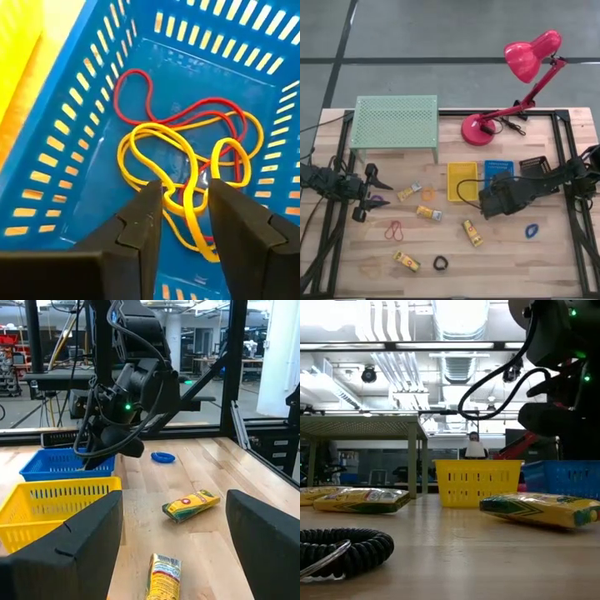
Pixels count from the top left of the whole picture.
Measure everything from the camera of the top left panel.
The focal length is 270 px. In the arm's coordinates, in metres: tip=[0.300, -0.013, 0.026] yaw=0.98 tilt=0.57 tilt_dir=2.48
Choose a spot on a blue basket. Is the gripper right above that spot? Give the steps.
Blue basket: pixel (250, 92)
Spot straight below the gripper: (184, 198)
Error right in the picture ≈ 0.042 m
Error up in the picture ≈ 0.063 m
Picture right, in the arm's axes = (cos(yaw), sin(yaw)) = (cos(0.98), sin(0.98)) = (0.557, 0.830)
Picture up, in the arm's axes = (-sin(yaw), cos(yaw)) = (-0.830, 0.557)
Move = error right × picture right + error up × picture up = 0.042 × (0.557, 0.830) + 0.063 × (-0.830, 0.557) = (-0.029, 0.070) m
Target = tip + move = (0.300, -0.013) + (-0.029, 0.070) = (0.271, 0.057) m
Length of the move = √((-0.029)² + 0.070²) = 0.076 m
Lined up (within 0.02 m)? 0.076 ≥ 0.02, so no
